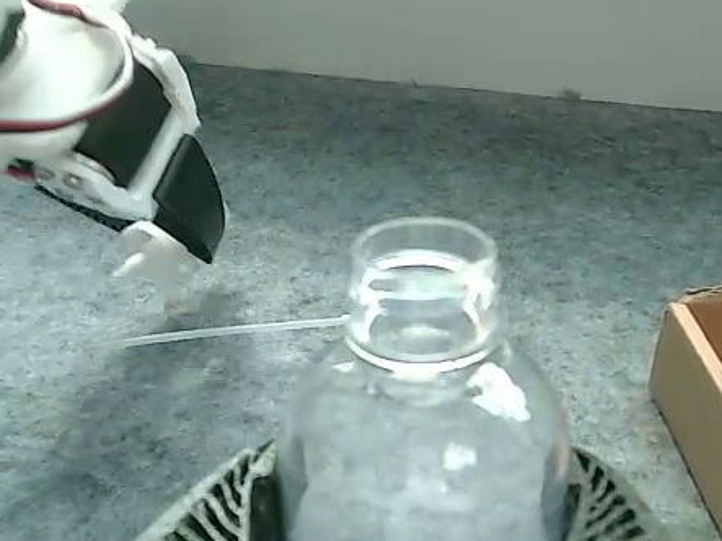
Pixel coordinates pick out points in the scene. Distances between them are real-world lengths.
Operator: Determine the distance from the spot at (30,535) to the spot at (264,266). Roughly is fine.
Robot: 14 centimetres
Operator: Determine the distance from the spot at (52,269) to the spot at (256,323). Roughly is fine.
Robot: 10 centimetres
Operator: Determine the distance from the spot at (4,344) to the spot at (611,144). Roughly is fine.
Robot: 30 centimetres
